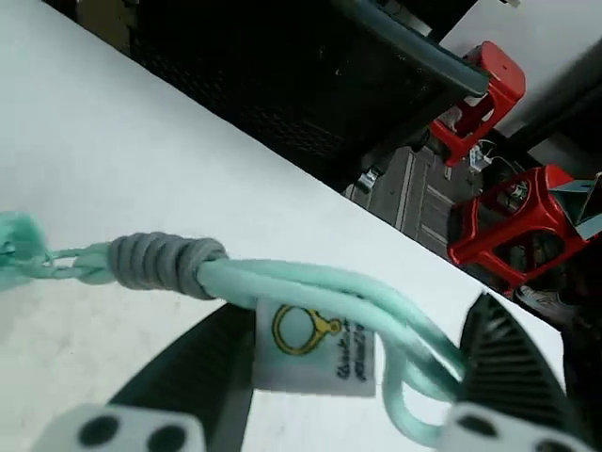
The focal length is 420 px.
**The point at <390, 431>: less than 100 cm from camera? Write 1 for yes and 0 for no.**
1

